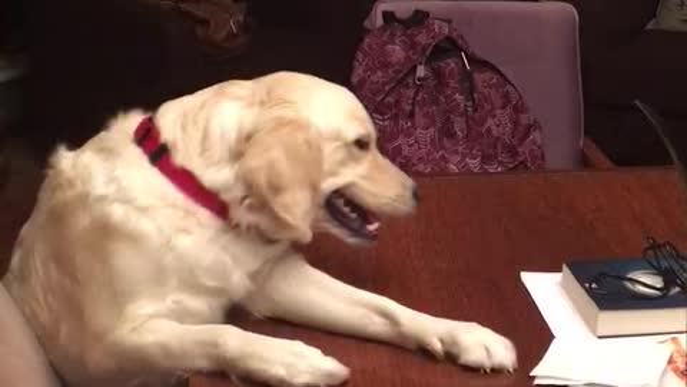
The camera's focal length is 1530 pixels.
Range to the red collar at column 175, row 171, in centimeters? Roughly 203.4 cm from the viewpoint.
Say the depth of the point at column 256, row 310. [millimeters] It's roughly 2057 mm from the lens.
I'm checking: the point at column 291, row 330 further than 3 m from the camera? No.
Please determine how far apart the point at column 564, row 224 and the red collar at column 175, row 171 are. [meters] About 0.597 m apart.
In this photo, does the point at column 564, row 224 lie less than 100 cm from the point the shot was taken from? No.
